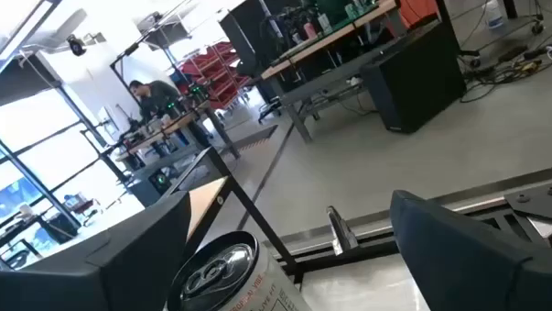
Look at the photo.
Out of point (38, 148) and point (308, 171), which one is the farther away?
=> Point (38, 148)
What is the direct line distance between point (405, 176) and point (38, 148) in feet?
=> About 12.7 ft
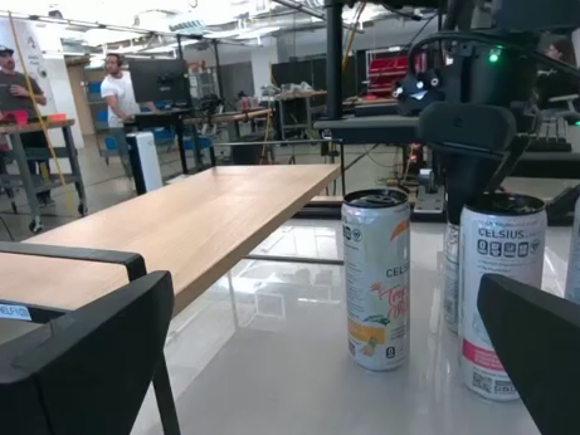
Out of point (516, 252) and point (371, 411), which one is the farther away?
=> Point (371, 411)
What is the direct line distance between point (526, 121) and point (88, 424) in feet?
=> About 1.1 ft
